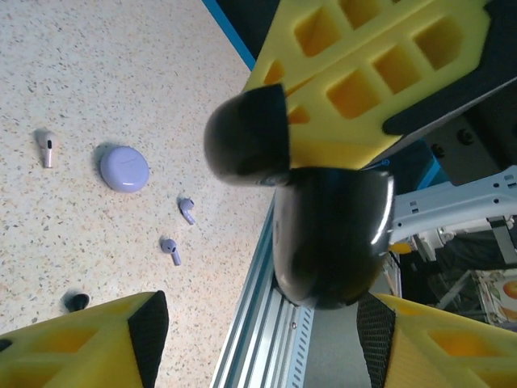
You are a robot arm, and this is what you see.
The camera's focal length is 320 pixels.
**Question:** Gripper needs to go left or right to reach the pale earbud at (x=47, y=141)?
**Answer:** left

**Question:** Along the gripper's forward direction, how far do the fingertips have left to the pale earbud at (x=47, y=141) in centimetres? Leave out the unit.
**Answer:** 18.8

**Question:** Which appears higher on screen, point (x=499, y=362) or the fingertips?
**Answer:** the fingertips

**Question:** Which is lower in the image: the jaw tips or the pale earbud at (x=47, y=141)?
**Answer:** the jaw tips

